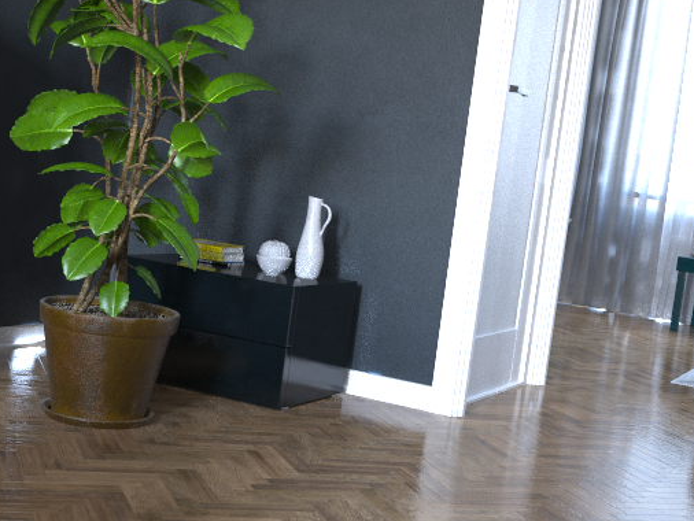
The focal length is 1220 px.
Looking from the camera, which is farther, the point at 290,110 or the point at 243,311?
the point at 290,110

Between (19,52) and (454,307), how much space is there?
1.66 metres

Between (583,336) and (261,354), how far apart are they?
132 inches

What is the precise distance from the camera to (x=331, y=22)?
4.19 m

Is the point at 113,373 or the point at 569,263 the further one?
the point at 569,263

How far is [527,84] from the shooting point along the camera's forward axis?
14.4 feet

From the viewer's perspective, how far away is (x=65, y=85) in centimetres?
422

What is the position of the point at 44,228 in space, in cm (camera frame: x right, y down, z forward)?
(-105, -11, 423)

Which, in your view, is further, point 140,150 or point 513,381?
point 513,381

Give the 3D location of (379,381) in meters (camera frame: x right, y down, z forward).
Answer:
(0.11, 0.41, 4.11)

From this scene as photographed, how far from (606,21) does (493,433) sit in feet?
17.2

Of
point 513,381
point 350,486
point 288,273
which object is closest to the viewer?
point 350,486

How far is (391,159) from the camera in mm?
4104

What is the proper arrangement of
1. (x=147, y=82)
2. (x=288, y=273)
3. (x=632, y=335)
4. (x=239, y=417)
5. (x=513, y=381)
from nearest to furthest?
(x=147, y=82), (x=239, y=417), (x=288, y=273), (x=513, y=381), (x=632, y=335)

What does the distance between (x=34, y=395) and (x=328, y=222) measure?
1073 millimetres

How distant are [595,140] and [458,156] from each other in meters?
4.66

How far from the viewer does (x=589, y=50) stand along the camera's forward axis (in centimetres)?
476

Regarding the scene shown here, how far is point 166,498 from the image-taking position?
8.75ft

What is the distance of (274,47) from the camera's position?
4294 millimetres

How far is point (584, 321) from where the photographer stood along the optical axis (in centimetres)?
750

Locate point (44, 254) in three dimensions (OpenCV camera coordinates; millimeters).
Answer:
(-827, -17, 3321)

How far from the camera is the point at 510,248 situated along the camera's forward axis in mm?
4494

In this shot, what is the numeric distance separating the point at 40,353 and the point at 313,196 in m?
1.08
